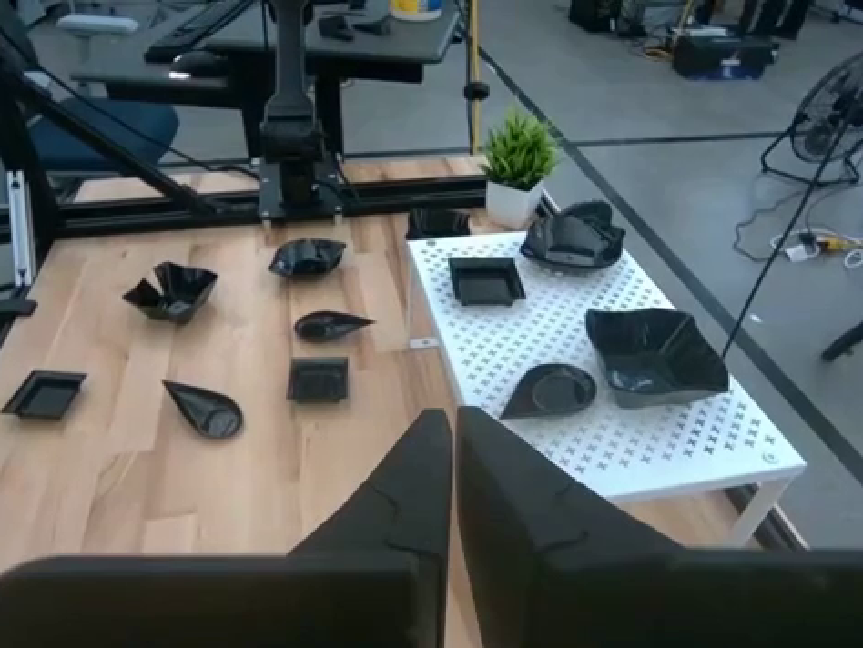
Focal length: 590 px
Exercise: find the lateral displacement from the fingertips to the wavy-edged square black dish located at (485, 275).
1) left: 68 mm
2) right: 68 mm
2

to get to the white perforated stand located at (703, 446), which way does the gripper go and how far on each axis
1) right: 202 mm, then down: 165 mm, then forward: 261 mm
2) left: 202 mm, then up: 165 mm, then forward: 261 mm
3) right: 202 mm, then up: 165 mm, then forward: 261 mm
4) left: 202 mm, then down: 165 mm, then forward: 261 mm
1

how far till the fingertips are even with the wavy-edged square black dish located at (485, 275)
1) 138 mm
2) 434 mm
3) 245 mm
4) 770 mm
2

